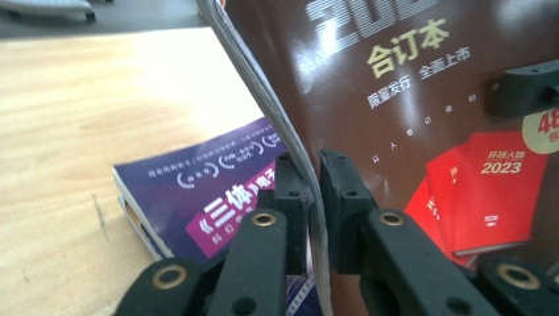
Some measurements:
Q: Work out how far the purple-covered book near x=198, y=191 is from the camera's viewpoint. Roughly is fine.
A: about 18 centimeters
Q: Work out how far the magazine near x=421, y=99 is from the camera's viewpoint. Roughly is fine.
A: about 14 centimeters
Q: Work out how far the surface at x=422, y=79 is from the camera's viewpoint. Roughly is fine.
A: about 14 centimeters
